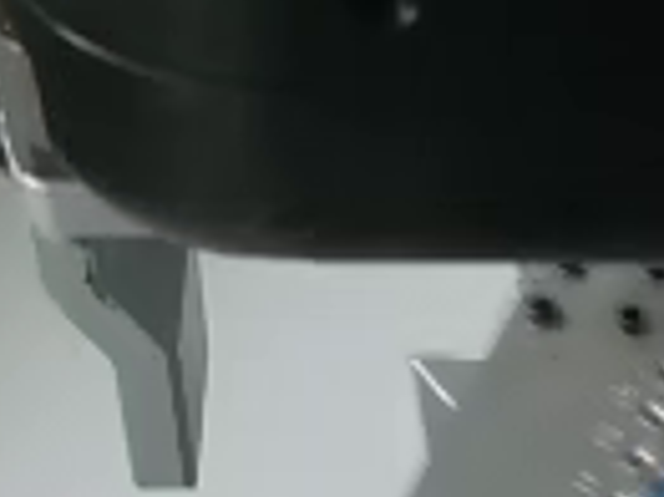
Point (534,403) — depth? 47.7 centimeters
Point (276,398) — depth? 165.4 centimeters
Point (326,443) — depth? 157.4 centimeters
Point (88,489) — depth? 158.3 centimeters
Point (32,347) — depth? 182.4 centimeters
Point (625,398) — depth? 47.2 centimeters
